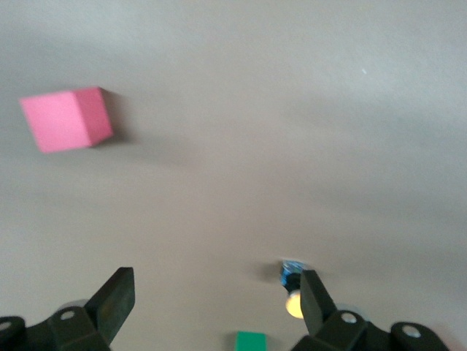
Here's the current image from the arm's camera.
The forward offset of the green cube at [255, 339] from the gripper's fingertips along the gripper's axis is 296 mm.
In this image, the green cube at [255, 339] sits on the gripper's right.
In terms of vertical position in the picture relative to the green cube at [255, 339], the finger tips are further up.
